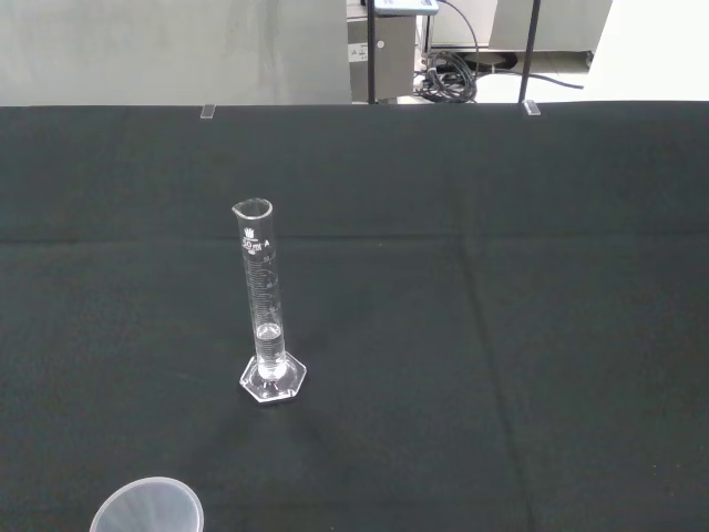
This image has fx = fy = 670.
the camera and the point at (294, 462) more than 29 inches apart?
no
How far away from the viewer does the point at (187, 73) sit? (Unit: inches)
about 85.6 inches
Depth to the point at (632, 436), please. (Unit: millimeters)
about 597 millimeters
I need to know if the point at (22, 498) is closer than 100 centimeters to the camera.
yes
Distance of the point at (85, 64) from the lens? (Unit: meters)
about 2.116 meters
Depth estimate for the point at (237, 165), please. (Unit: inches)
about 36.3 inches
